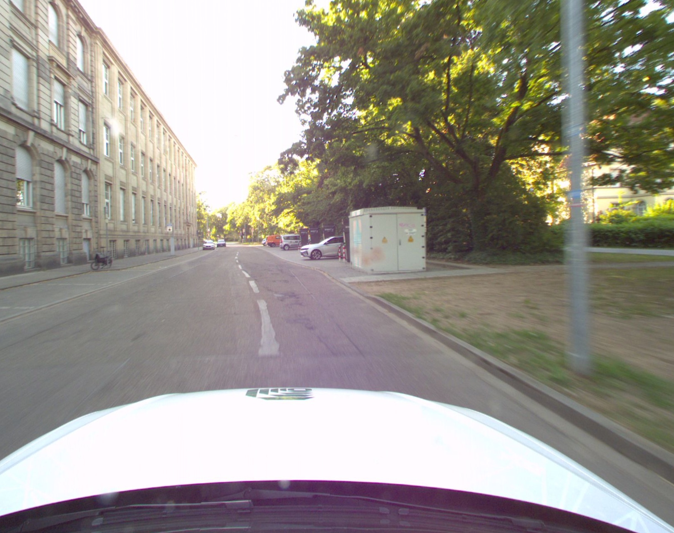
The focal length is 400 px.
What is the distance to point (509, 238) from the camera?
57.1ft

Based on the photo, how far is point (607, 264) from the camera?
1574 centimetres

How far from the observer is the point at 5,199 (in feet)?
48.3

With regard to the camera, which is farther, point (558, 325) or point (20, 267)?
point (20, 267)

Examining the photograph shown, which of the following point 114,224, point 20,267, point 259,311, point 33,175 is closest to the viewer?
point 259,311

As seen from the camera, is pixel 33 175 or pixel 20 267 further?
pixel 33 175

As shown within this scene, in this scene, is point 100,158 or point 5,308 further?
point 100,158

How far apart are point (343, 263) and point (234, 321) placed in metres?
14.6

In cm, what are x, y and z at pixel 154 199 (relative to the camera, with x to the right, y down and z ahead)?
(-1971, -712, 4064)

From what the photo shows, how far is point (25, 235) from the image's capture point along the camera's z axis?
650 inches

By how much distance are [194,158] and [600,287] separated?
6782cm

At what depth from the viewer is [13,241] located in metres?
15.4

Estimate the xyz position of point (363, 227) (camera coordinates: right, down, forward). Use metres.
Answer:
(0.91, -1.50, 15.99)

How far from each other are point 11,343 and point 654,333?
354 inches

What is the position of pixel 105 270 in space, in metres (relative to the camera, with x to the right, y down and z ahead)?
(-11.64, 0.27, 18.75)

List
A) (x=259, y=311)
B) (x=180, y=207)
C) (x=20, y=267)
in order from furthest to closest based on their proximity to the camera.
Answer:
(x=180, y=207) → (x=20, y=267) → (x=259, y=311)

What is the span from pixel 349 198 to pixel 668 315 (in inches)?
1056

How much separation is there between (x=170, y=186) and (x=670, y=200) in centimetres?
5072

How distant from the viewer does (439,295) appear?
9504 mm

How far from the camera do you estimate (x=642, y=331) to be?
597 cm

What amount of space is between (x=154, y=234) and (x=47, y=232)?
21893 mm

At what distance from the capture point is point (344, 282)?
42.2ft

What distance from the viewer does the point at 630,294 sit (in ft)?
27.2
